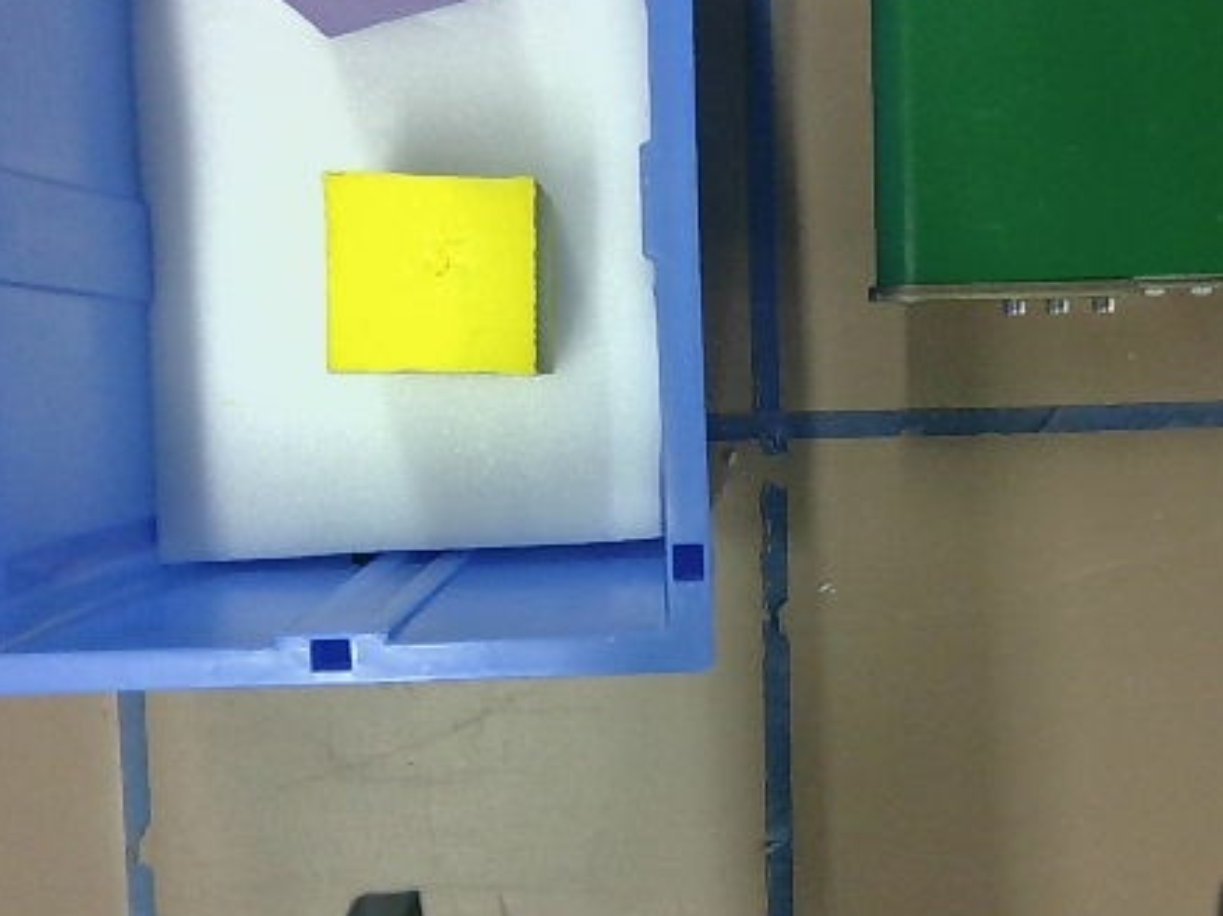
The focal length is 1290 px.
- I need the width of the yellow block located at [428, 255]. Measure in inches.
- 2.4 in.
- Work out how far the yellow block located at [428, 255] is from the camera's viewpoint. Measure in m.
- 0.389 m.
